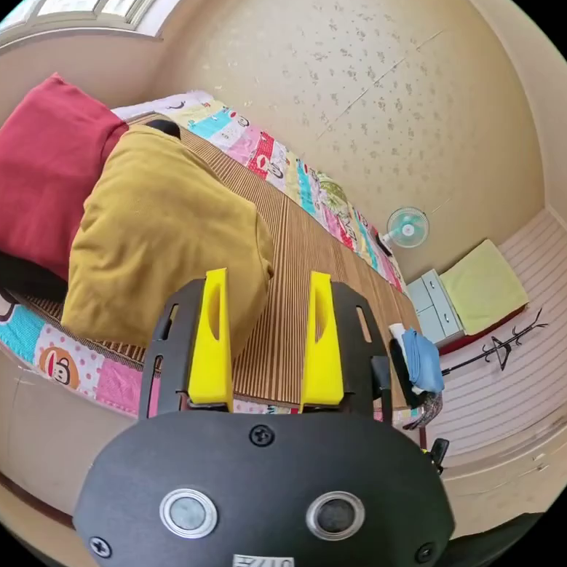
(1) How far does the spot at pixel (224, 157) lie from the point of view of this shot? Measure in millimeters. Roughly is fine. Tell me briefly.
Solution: 842 mm, roughly.
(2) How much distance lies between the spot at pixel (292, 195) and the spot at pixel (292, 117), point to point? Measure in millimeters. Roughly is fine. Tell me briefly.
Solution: Straight line: 892 mm.
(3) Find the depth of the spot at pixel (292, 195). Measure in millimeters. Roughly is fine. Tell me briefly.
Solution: I'd estimate 1095 mm.
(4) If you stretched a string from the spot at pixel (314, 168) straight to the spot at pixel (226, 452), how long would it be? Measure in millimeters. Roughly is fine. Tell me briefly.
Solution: It's about 1984 mm.
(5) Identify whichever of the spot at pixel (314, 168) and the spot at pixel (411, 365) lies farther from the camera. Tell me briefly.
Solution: I think the spot at pixel (314, 168).
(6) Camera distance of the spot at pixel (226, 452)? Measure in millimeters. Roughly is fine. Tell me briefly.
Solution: 42 mm or so.
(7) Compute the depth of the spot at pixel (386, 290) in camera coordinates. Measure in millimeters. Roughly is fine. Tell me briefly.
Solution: 1360 mm, roughly.
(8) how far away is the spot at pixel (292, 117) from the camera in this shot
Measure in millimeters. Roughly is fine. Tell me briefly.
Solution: I'd say 1352 mm.
